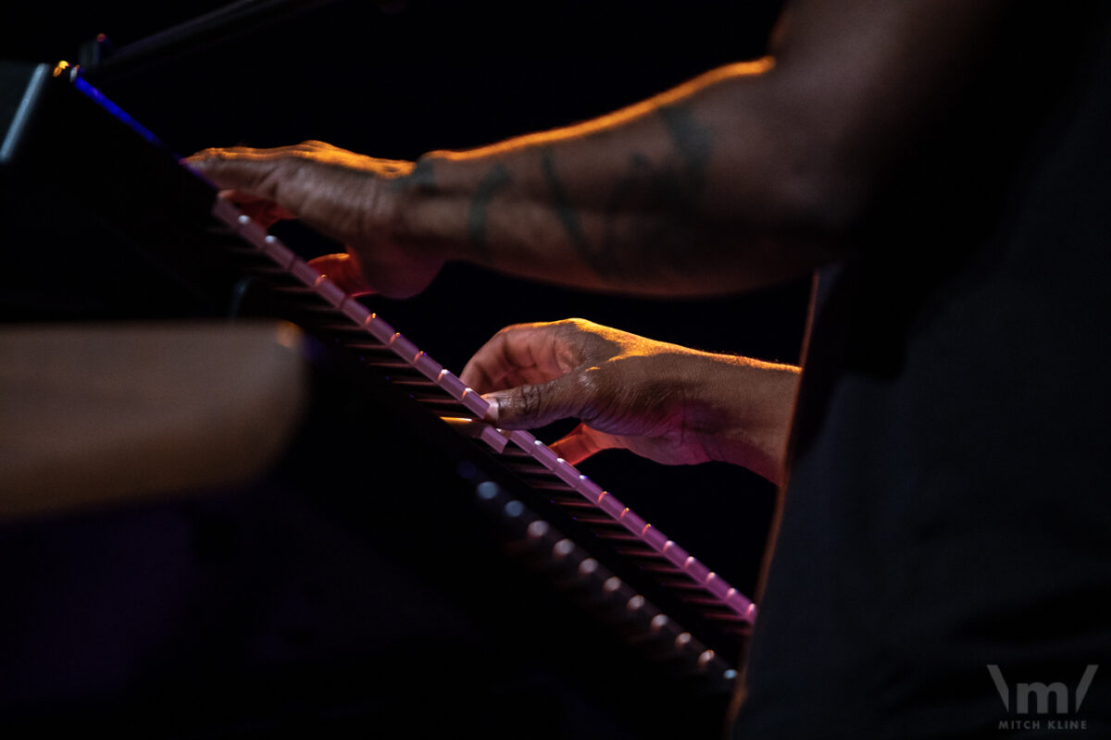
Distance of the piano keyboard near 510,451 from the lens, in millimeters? 832 millimeters
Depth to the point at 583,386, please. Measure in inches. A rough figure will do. 43 inches
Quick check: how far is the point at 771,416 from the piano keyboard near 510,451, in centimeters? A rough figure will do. 37 centimeters
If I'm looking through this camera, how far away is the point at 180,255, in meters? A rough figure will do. 0.65 meters
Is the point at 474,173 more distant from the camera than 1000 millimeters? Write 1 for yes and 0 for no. 0
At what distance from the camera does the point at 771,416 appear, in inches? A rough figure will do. 44 inches
